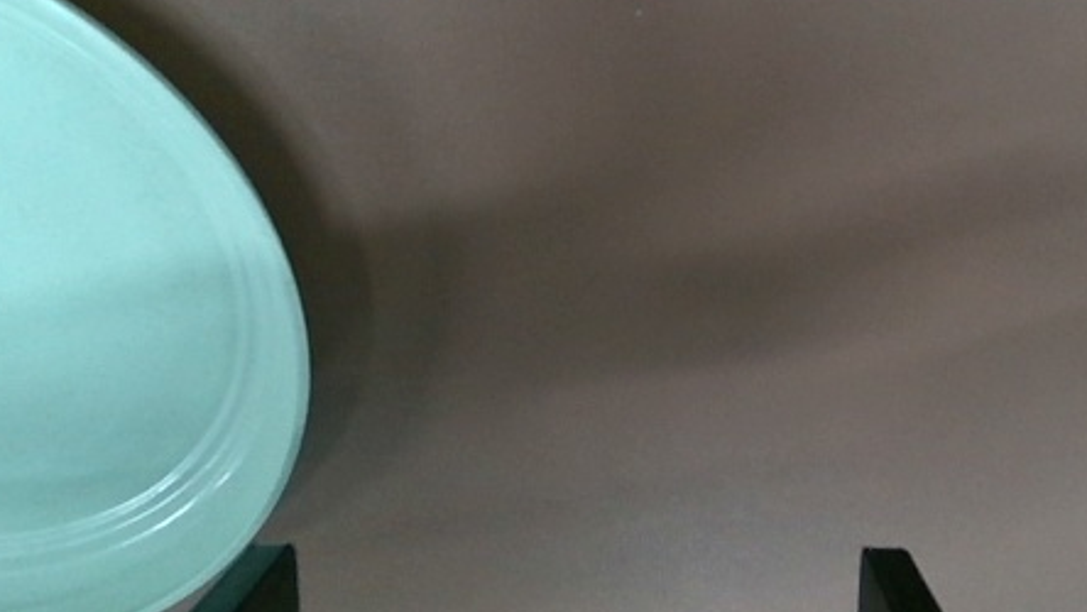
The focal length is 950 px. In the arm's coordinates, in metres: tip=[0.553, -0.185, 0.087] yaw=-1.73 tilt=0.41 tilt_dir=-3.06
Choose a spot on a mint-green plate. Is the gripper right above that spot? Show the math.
Mint-green plate: at (82, 339)
Where the gripper would land: (563, 285)
Gap right in the image: about -0.118 m
Gap up in the image: about -0.002 m
Image right, in the arm's axes = (cos(yaw), sin(yaw)) = (cos(-1.73), sin(-1.73)) = (-0.159, -0.987)
Image up, in the arm's axes = (-sin(yaw), cos(yaw)) = (0.987, -0.159)
Move = gap right * image right + gap up * image up = -0.118 * (-0.159, -0.987) + (-0.002) * (0.987, -0.159) = (0.017, 0.117) m
Goal = tip + move = (0.553, -0.185) + (0.017, 0.117) = (0.570, -0.068) m
Distance to move = sqrt(0.017^2 + 0.117^2) = 0.118 m
Lined up (within 0.02 m)? 0.118 >= 0.02, so no
